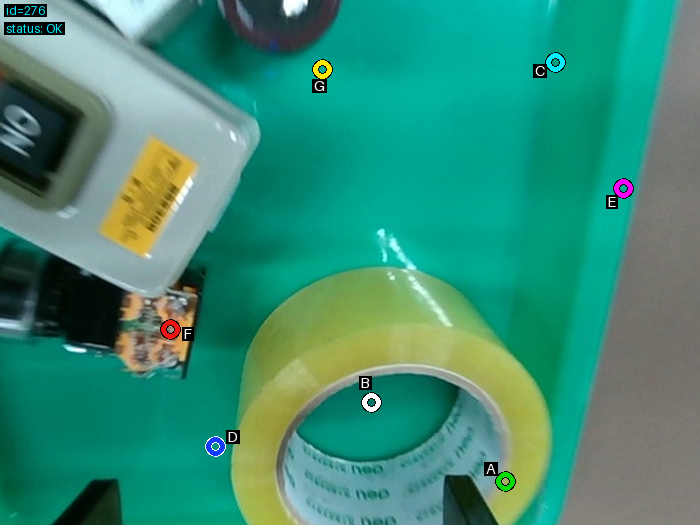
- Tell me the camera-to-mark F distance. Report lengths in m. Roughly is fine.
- roughly 0.17 m
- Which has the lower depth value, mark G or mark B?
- mark G
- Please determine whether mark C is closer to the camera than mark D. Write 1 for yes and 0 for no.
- 1
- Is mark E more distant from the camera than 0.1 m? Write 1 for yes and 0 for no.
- 1
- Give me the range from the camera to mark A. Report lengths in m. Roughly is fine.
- roughly 0.20 m
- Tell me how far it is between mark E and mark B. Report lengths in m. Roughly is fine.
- roughly 0.12 m
